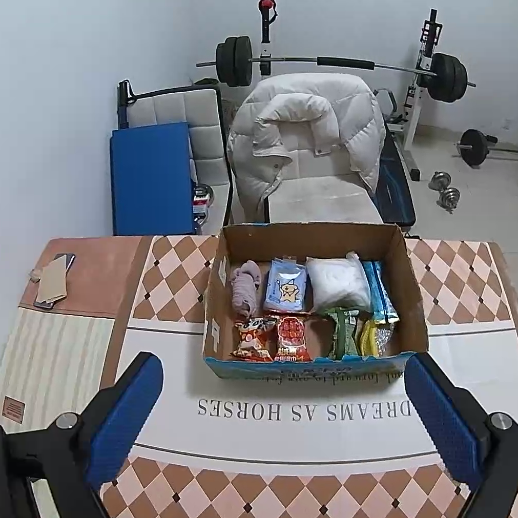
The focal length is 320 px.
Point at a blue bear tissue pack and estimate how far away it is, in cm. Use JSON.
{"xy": [288, 292], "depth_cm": 54.7}
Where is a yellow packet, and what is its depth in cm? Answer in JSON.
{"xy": [370, 339], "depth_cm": 47.8}
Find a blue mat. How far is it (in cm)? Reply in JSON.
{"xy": [152, 178], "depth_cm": 98.8}
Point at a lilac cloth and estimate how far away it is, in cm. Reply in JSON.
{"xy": [245, 292], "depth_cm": 53.1}
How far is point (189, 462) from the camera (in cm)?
40.8
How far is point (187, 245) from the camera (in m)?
0.656
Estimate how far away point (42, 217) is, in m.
0.641
